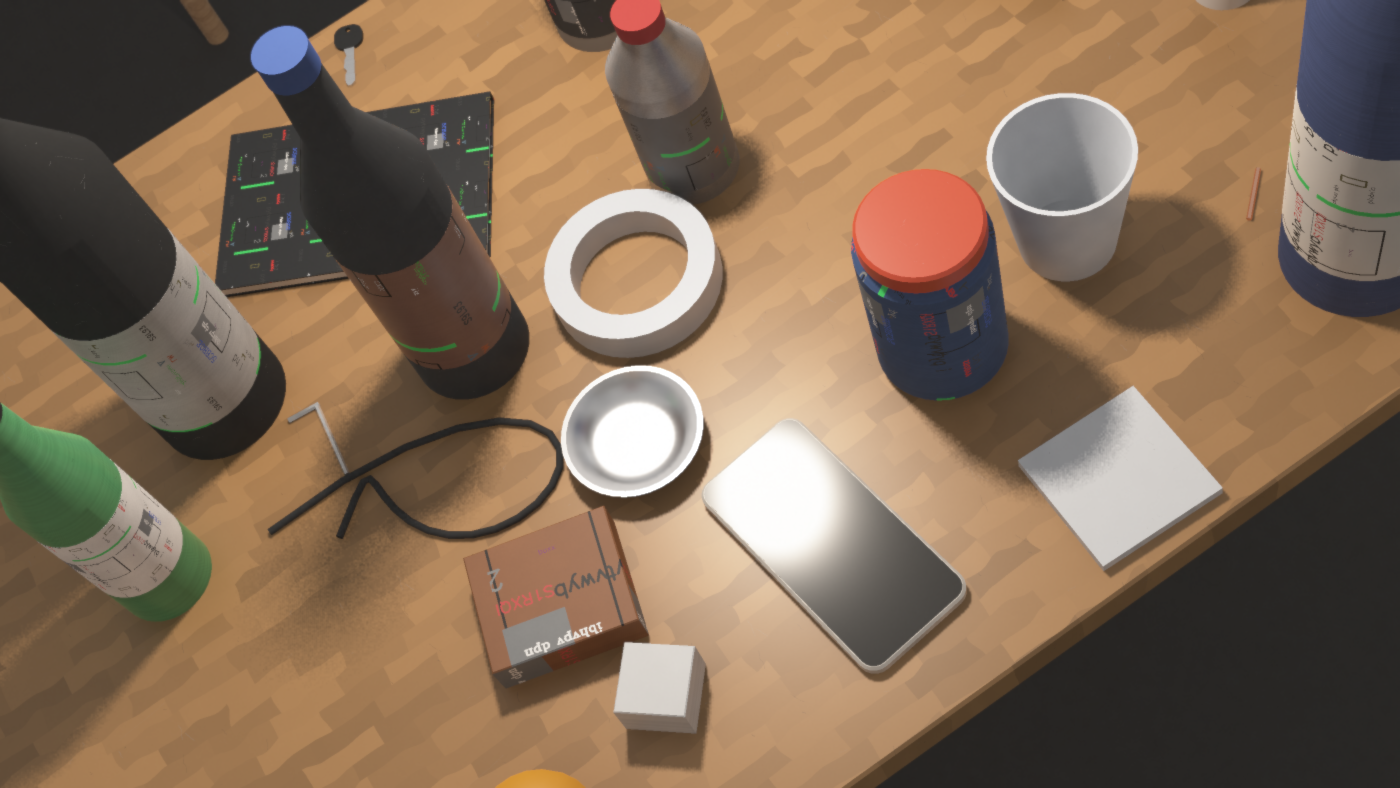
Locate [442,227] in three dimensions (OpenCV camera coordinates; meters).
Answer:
(-0.143, -0.093, 1.015)

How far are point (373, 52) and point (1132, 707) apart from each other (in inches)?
35.40

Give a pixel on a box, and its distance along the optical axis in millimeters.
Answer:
(554, 597), 1037 millimeters

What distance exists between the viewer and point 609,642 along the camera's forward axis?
1.034 metres

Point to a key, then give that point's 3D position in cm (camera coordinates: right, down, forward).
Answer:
(349, 48), at (-25.0, -24.7, 130.2)

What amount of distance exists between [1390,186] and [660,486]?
0.430m

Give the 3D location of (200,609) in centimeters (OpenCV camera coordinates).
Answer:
(-30.5, 13.2, 111.3)

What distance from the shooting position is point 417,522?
1.104m

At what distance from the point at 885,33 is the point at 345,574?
0.496 m

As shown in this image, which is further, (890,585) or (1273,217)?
(1273,217)

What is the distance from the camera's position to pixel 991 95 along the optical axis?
1168mm

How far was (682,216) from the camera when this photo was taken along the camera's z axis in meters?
1.145

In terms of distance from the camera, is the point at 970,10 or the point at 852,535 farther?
the point at 970,10

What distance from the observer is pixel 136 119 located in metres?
2.275

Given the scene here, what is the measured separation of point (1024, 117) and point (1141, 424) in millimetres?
189

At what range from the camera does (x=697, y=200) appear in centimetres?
117.3

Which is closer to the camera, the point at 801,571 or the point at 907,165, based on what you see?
the point at 801,571

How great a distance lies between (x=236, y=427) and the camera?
1142 mm

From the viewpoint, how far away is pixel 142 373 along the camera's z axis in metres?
1.065
